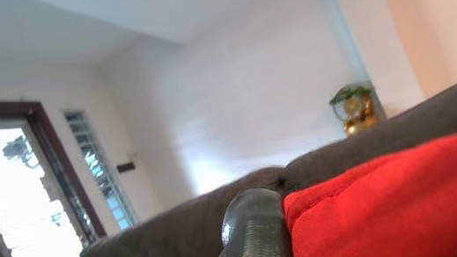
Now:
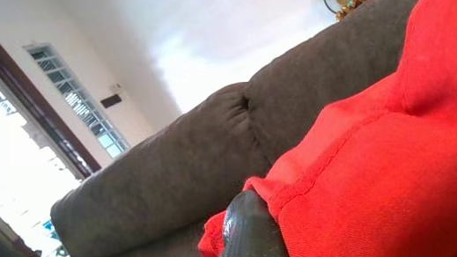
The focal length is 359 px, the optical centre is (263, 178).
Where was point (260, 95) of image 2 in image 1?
[297, 178]
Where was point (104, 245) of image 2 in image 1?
out of view
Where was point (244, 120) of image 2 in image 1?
hidden
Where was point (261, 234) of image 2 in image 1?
on the gripper
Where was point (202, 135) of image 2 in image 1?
hidden
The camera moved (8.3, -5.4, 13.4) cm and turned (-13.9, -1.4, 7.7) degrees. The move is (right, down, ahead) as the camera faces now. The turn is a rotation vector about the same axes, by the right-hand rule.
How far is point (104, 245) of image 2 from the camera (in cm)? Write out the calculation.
In image 1: out of view, so can't triangulate
Estimated depth ≈ 87.6 cm
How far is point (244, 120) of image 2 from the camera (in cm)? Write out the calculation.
In image 1: hidden, so can't triangulate
Estimated depth ≈ 65.8 cm
